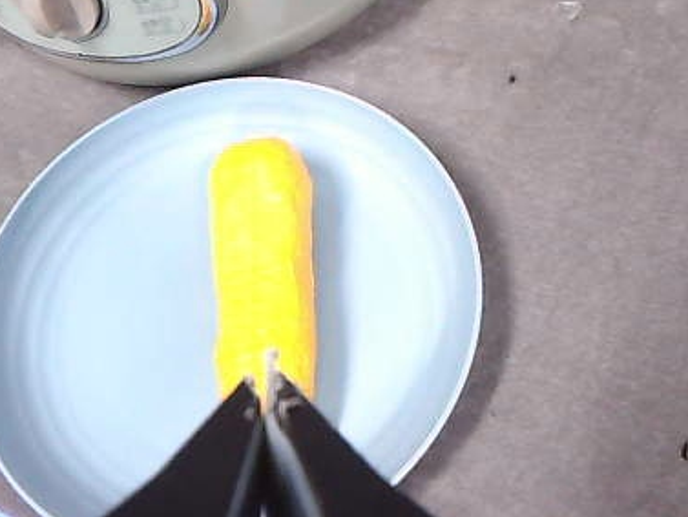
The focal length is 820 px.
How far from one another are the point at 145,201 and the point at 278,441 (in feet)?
0.875

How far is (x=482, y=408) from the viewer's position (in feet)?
0.992

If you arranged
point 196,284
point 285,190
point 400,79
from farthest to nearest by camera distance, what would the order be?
point 400,79 > point 196,284 > point 285,190

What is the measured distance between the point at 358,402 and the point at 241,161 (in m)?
0.101

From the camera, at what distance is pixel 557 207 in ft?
1.102

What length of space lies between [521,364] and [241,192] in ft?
0.396

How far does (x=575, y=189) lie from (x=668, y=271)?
47mm

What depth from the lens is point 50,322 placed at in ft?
1.091

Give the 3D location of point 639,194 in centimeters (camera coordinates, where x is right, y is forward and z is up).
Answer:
(11.4, 33.4, 2.5)

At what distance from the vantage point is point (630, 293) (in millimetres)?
316

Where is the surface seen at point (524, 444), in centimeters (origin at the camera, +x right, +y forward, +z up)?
(6.2, 29.5, -6.4)

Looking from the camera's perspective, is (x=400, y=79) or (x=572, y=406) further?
(x=400, y=79)

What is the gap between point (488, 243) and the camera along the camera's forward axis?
0.333 m

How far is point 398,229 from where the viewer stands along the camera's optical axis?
33.1 centimetres

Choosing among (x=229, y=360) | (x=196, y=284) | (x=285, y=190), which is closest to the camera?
(x=229, y=360)

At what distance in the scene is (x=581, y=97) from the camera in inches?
14.11

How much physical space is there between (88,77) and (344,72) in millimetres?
130

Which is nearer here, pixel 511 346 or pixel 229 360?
pixel 229 360

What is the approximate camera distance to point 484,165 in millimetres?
349

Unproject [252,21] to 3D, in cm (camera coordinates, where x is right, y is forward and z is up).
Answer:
(-3.8, 33.8, 9.9)

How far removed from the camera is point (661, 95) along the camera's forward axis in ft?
1.159

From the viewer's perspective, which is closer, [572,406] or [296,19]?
[572,406]

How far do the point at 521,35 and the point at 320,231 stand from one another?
132 mm
